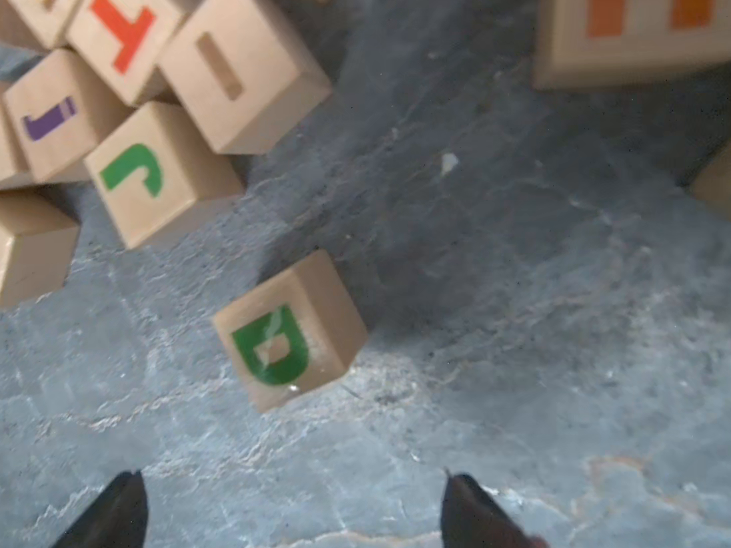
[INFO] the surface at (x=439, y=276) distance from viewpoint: 13.5cm.
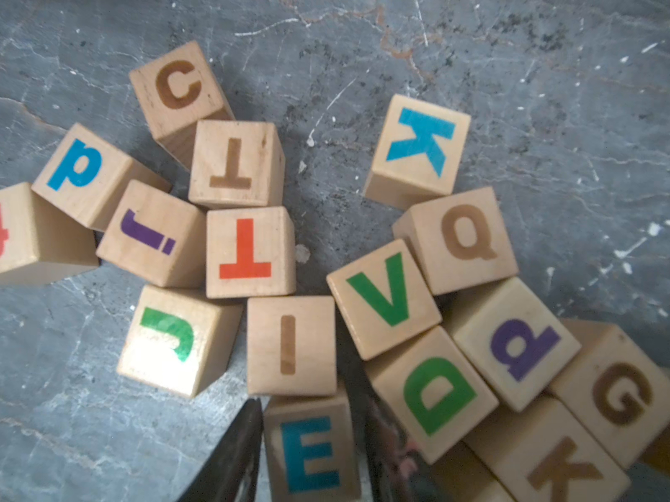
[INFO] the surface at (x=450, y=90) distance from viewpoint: 13.9cm.
